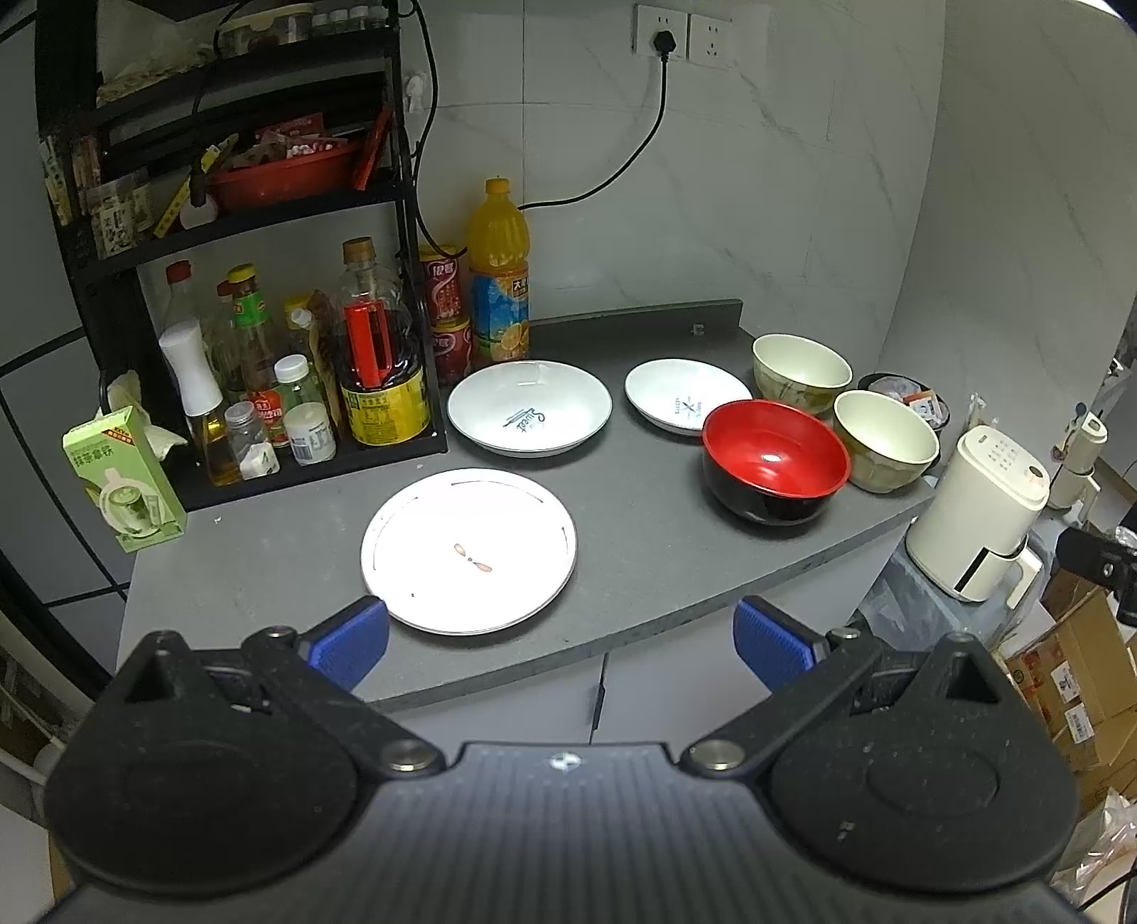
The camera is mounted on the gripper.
Question: I'd like to know the width of the tall orange juice bottle. I need it in inches. Number only.
Answer: 2.9

Question: Tell me how far into the scene the tall orange juice bottle sits, measured from the camera. I need it in inches. Number only.
Answer: 24.7

Question: I'd like to know which is nearer the camera: the cream electric kettle or the dark grey counter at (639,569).
Answer: dark grey counter

